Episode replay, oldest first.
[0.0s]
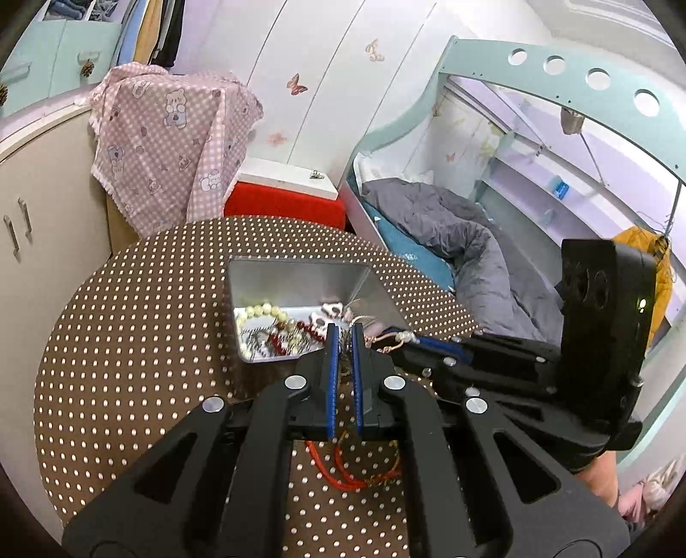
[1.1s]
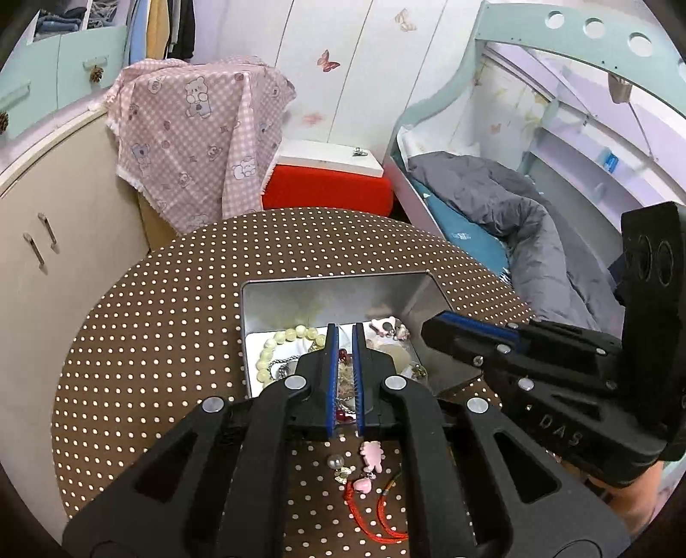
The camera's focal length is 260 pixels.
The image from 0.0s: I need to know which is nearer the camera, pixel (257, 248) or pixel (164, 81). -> pixel (257, 248)
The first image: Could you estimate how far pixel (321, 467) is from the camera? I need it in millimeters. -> 154 mm
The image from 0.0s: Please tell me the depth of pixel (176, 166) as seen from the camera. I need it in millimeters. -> 690 mm
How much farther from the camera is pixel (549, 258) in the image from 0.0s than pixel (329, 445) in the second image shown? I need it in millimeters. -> 1200 mm
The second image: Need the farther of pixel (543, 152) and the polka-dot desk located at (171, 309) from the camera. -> pixel (543, 152)
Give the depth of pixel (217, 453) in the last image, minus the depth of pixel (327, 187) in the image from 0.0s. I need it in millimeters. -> -1394 mm
